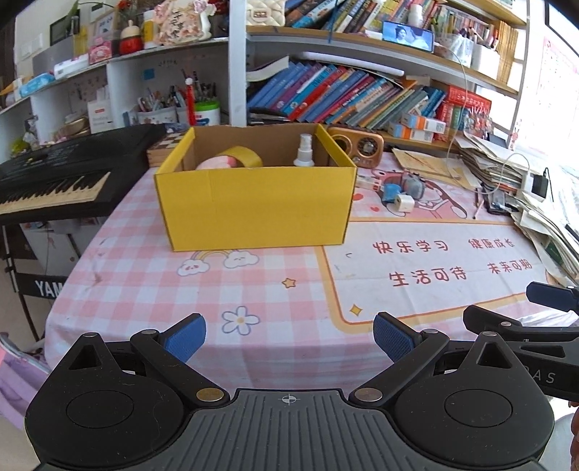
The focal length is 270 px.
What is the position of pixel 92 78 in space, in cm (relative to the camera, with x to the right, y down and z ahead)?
(-81.0, -70.3, 71.0)

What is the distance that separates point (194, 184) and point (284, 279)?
0.155m

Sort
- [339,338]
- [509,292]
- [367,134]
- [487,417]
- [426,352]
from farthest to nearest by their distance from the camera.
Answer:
[367,134], [509,292], [339,338], [426,352], [487,417]

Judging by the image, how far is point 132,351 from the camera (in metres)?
0.081

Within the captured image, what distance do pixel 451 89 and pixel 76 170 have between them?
3.854 ft

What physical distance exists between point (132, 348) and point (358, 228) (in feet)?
1.246

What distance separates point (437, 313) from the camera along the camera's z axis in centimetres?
29.3

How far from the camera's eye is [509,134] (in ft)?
2.214

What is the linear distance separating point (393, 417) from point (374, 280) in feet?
0.959

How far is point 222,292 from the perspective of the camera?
304mm

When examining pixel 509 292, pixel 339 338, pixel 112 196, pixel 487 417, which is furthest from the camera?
pixel 112 196

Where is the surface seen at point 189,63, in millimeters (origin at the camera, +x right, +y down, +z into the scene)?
(-365, -672, 752)

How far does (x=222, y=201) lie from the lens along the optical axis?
1.020ft

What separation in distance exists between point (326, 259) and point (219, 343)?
176 millimetres

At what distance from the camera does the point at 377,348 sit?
0.265 m

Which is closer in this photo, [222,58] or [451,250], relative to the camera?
[451,250]

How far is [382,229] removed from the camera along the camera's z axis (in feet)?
1.379

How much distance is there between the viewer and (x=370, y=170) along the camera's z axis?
1.974 feet

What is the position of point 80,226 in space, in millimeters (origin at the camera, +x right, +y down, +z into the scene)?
(-878, -97, 879)

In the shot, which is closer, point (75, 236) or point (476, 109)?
point (476, 109)

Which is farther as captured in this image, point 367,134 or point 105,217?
point 367,134

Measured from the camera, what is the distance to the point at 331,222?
35.2 cm

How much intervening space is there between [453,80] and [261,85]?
0.769 m
